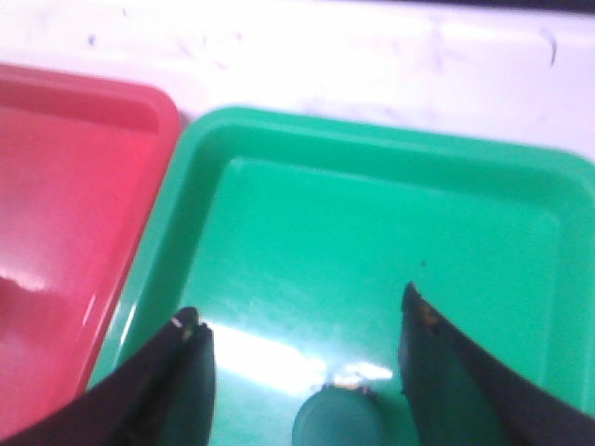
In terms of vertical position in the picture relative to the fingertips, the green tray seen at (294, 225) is further up.
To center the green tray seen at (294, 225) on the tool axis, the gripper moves 0.2 in to the left and 1.6 in down.
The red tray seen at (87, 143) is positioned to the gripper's left.
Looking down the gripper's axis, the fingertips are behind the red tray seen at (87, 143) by 9.7 in.
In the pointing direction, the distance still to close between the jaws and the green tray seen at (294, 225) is 6.9 in.
